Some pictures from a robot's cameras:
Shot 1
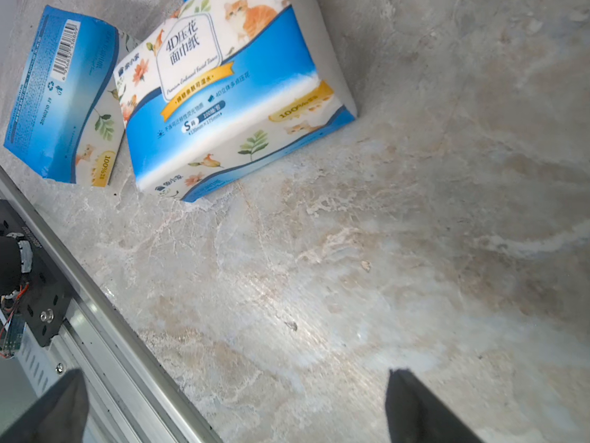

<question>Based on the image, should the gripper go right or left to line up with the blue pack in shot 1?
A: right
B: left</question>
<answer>B</answer>
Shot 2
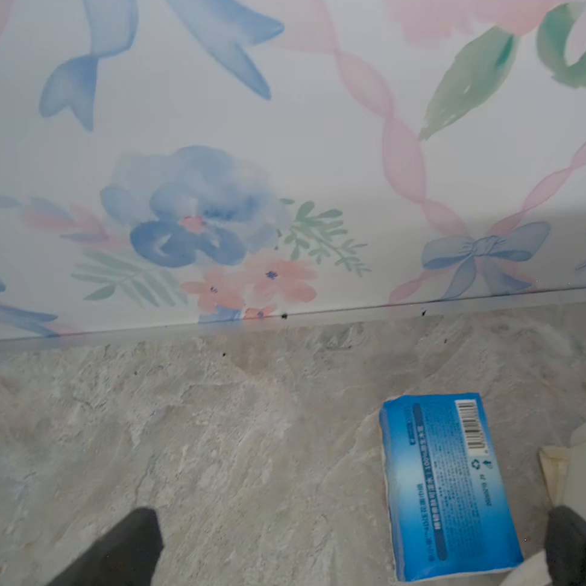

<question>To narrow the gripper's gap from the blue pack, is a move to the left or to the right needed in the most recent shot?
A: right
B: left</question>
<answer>A</answer>
